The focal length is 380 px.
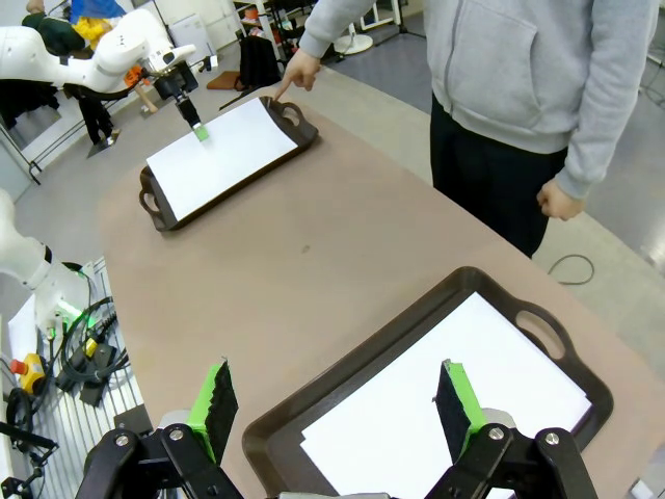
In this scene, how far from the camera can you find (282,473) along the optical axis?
40.7 centimetres

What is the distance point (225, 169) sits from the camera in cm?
78.4

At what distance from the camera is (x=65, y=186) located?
112.99 inches

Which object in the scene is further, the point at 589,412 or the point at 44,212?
the point at 44,212

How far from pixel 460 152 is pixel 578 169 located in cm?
27.0

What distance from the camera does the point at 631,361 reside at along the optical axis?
0.379 metres

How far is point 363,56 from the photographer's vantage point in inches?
114.43

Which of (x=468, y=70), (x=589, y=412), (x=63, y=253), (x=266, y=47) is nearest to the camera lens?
(x=589, y=412)

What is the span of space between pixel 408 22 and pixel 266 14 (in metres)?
1.573

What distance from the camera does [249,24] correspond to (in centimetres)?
291.6

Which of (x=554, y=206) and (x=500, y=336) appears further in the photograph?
(x=554, y=206)

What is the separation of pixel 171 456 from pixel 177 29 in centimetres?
428.2

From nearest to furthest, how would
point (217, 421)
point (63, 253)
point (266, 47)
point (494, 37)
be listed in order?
1. point (217, 421)
2. point (494, 37)
3. point (63, 253)
4. point (266, 47)

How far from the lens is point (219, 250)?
65.6 cm

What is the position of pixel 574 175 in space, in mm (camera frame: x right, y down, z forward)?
(386, -139, 509)

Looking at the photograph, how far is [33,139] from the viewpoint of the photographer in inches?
121.64

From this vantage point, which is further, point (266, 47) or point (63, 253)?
point (266, 47)

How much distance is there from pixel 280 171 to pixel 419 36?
3.106m

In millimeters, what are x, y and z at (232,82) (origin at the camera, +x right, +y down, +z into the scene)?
(-954, -1657, 3131)

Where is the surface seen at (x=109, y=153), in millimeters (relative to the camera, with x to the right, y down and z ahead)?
(-2100, -1004, 2961)

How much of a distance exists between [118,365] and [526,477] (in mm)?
837

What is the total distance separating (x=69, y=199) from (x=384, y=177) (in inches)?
126.19

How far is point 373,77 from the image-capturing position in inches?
103.85
